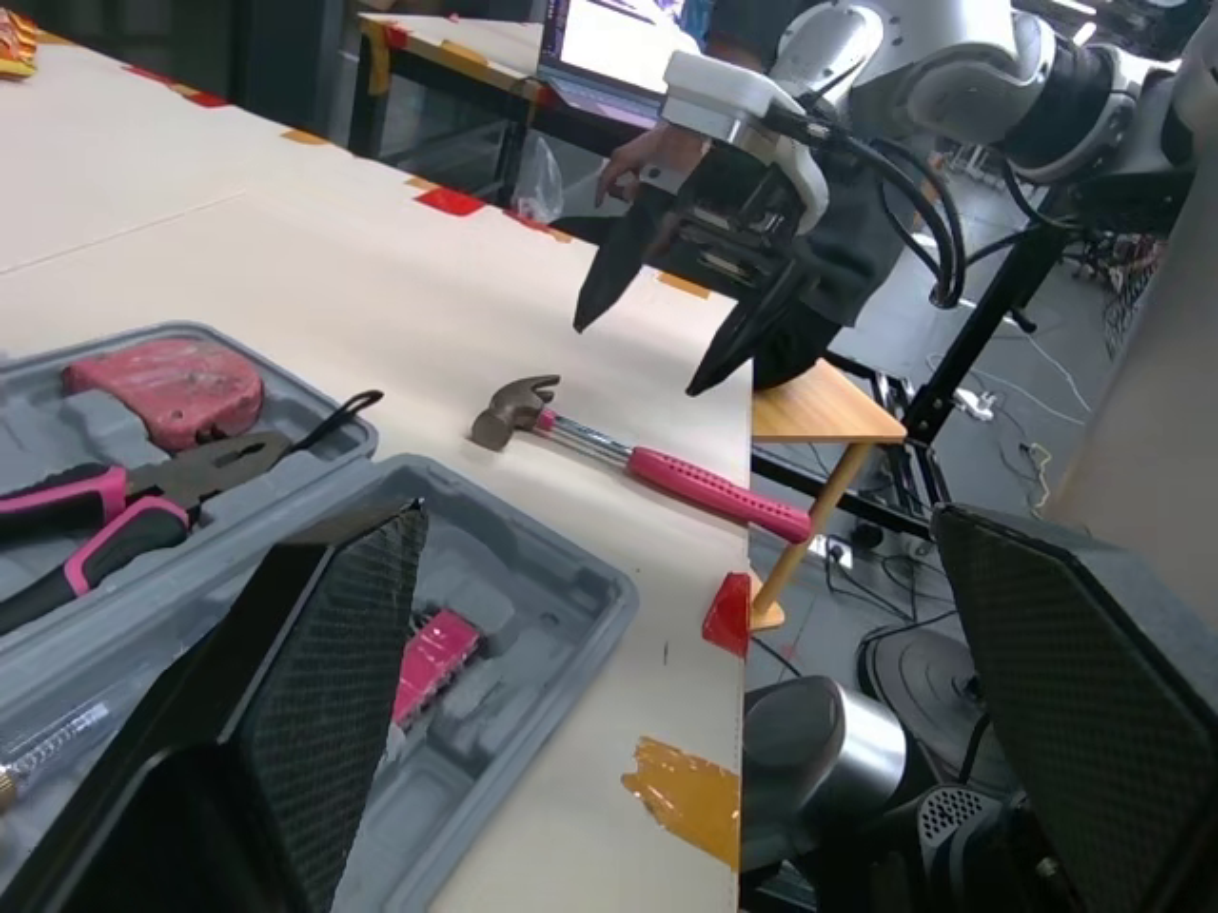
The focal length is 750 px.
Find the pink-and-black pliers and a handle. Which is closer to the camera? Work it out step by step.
Pink-and-black pliers: at (145, 508), depth ~ 24.4 cm
Handle: at (670, 474), depth ~ 39.2 cm
Compare the depths: 24.4 < 39.2
Answer: pink-and-black pliers
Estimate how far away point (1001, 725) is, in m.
0.084
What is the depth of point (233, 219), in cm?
48.0
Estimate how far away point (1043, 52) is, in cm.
32.2
